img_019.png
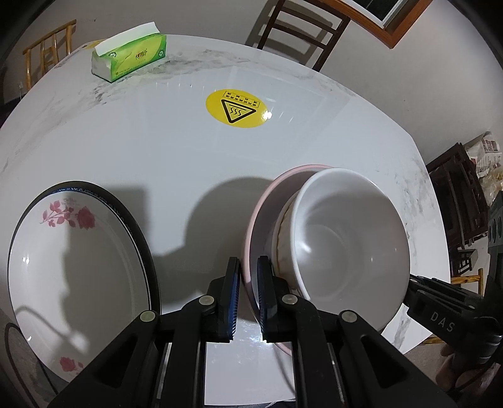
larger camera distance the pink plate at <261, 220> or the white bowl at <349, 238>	the white bowl
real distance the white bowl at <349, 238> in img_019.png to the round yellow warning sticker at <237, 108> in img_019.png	23.5 cm
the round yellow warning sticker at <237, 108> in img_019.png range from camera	26.0 cm
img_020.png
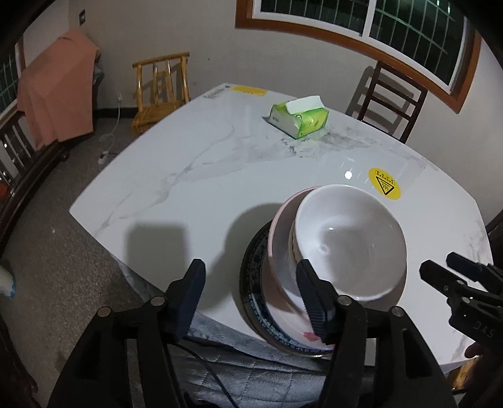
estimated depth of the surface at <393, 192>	35.9 cm
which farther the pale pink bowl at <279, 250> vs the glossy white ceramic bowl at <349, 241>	the glossy white ceramic bowl
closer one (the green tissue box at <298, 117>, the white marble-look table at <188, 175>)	the white marble-look table
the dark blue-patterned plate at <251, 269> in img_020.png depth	22.2 cm
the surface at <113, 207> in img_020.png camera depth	28.8 cm
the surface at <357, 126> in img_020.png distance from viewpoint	52.5 cm
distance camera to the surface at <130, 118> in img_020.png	157.4 cm
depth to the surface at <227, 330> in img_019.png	6.5 cm
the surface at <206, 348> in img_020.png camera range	24.0 cm
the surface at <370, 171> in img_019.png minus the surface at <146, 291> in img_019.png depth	19.7 cm
